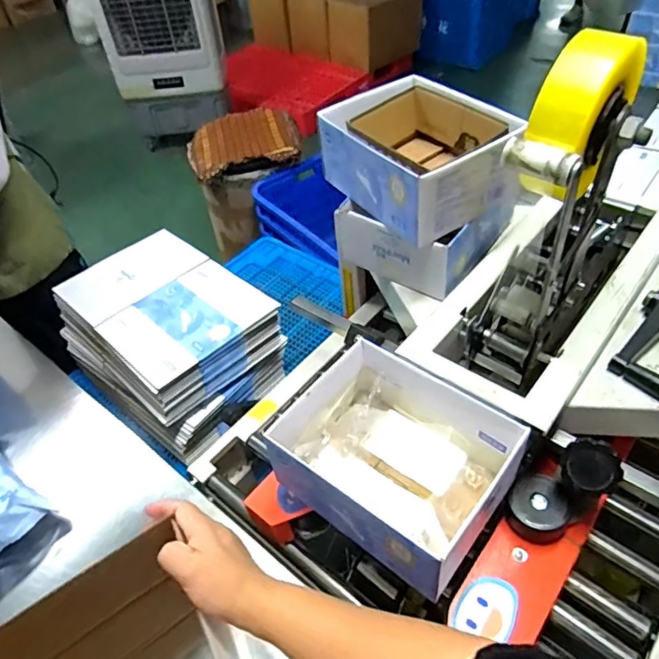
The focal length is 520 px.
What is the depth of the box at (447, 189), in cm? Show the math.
Edges: (317, 126), (525, 126)
True size ≈ 31.6 cm
Size in the image = 525 - 317 = 208 px
Distance = focal length * true size / size in the image = 520 * 31.6 / 208 = 79.0 cm
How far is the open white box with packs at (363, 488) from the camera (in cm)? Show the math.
Edges: (296, 400), (486, 524)
True size ≈ 28.4 cm
Size in the image = sqrt((486 - 296)^2 + (524 - 400)^2) = 227 px
Distance = focal length * true size / size in the image = 520 * 28.4 / 227 = 65.1 cm
